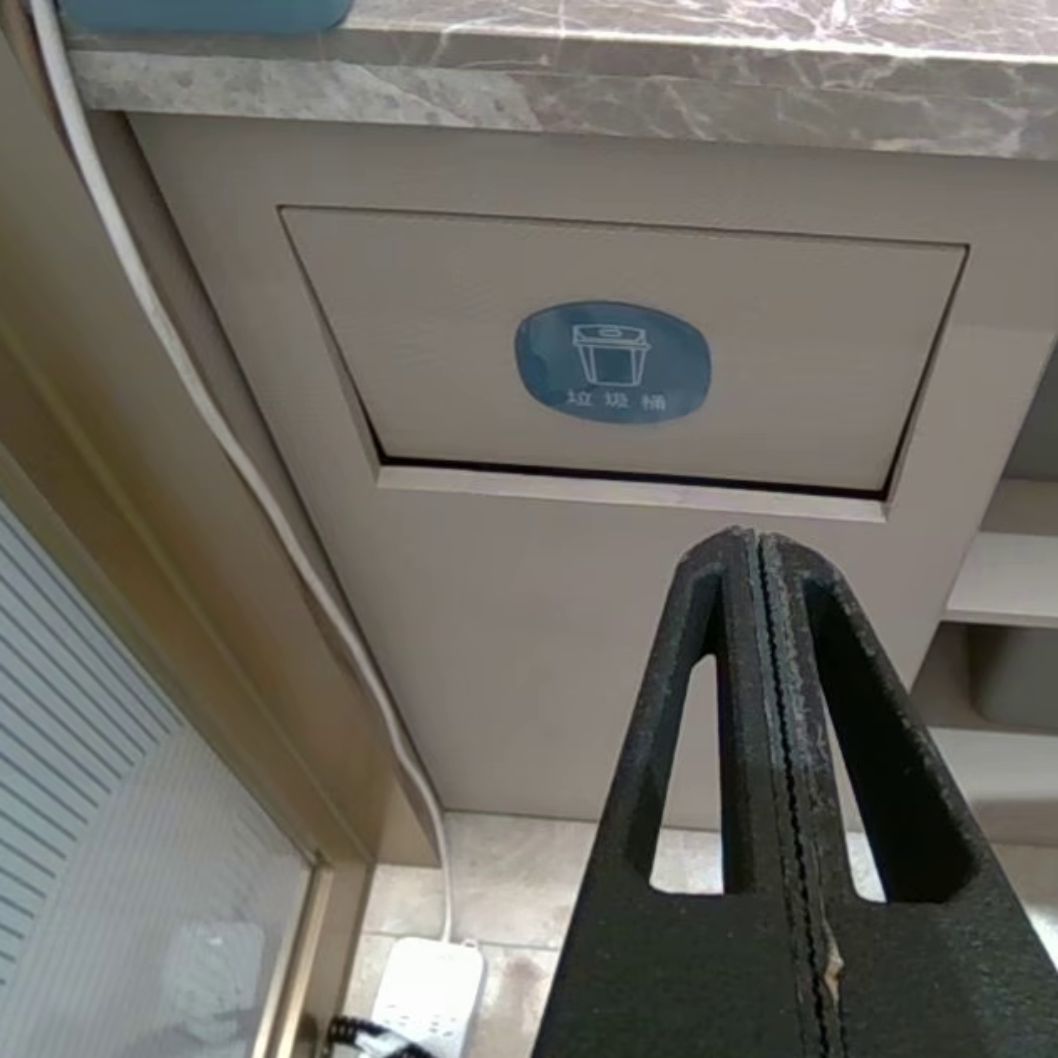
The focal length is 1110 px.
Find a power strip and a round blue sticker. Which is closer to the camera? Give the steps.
Power strip: at (432, 968), depth ≈ 104.6 cm
Round blue sticker: at (611, 357), depth ≈ 56.0 cm
Comparison: 56.0 < 104.6
Answer: round blue sticker
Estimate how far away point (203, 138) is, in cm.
45.0
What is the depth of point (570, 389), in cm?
58.7
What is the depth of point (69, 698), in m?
0.59
